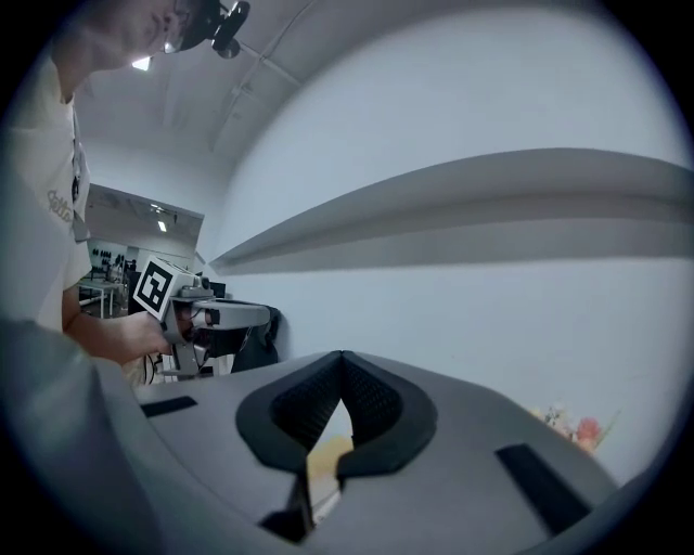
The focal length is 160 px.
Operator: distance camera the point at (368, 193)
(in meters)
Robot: The depth is 0.358 meters.
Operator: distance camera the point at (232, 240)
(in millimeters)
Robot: 1043 millimeters.
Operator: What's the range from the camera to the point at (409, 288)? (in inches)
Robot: It's about 16.2 inches away.
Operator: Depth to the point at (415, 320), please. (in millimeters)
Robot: The camera is 390 millimeters from the point at (415, 320).
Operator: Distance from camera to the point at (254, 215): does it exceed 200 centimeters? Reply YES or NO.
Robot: NO
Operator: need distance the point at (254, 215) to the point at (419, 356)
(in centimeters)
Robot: ~96.4 centimeters
